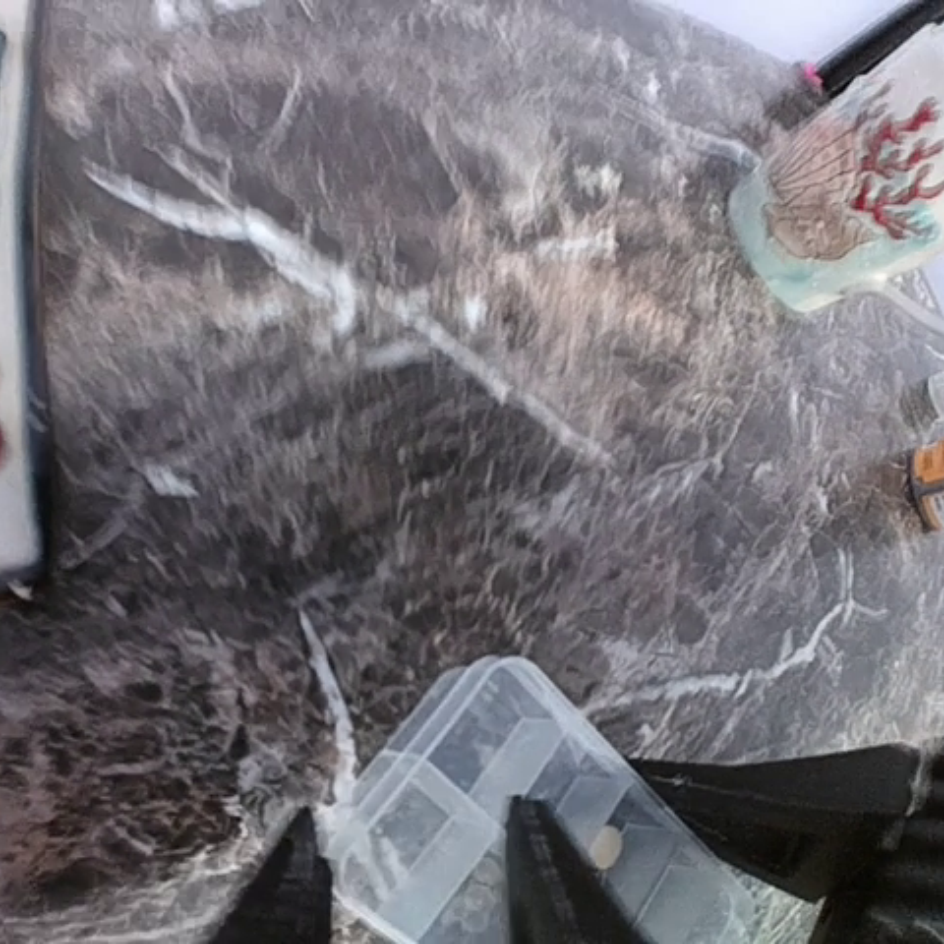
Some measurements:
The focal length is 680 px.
Compute the lateral displacement of the decorated mug @ (901, 176) from the center of the fingertips.
To be in line with the decorated mug @ (901, 176), the fingertips should slide 0.194 metres to the right.
End effector frame, image vertical: up or down toward the decorated mug @ (901, 176)?
As shown by the wrist cam, the gripper reaches the decorated mug @ (901, 176) in aim by moving up.
The decorated mug @ (901, 176) — how far ahead of the fingertips along the approach axis?
To be level with the decorated mug @ (901, 176), the gripper must still advance 0.169 metres.
